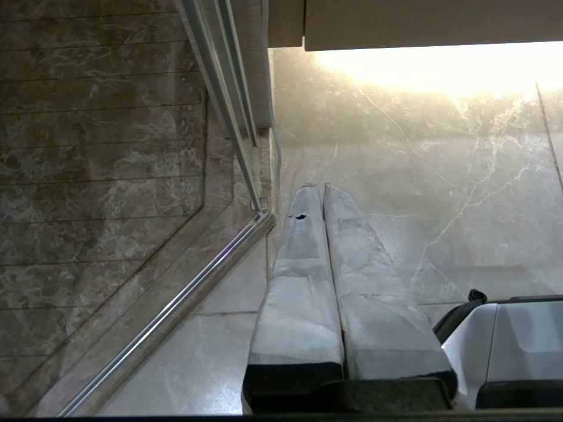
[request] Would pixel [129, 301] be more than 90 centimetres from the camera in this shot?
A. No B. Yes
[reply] A
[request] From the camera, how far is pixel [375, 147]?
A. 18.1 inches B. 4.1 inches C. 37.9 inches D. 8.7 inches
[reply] A
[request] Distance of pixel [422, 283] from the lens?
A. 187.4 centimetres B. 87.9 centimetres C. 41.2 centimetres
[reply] C
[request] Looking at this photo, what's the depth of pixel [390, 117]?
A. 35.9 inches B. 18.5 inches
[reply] B
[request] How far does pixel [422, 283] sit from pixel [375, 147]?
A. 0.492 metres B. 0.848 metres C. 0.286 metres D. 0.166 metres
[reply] D
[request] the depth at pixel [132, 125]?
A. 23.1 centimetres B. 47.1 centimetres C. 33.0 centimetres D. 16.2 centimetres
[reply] B
